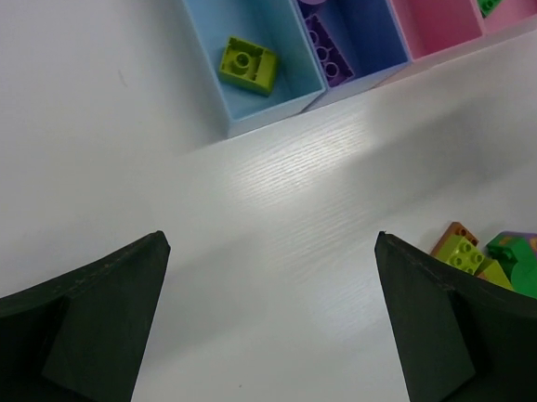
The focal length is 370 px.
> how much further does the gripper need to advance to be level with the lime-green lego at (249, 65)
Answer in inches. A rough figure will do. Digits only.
8
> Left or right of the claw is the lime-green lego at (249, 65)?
left
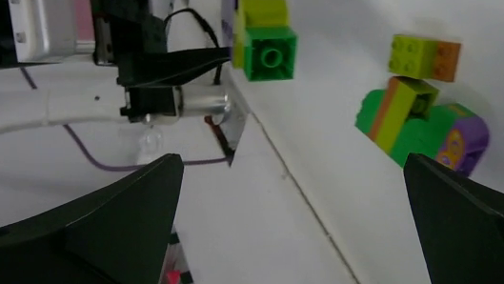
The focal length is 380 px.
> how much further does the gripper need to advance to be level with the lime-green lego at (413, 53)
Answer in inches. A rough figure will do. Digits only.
6
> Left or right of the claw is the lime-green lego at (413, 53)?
right
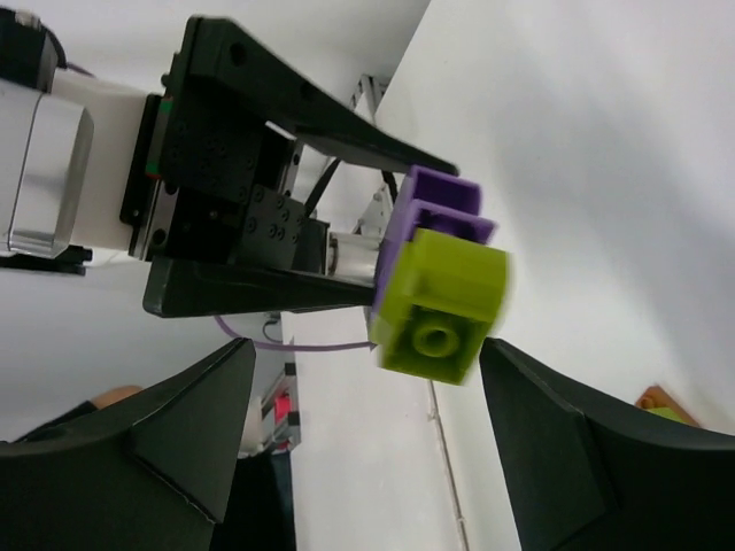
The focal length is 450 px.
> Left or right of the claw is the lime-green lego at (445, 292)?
right
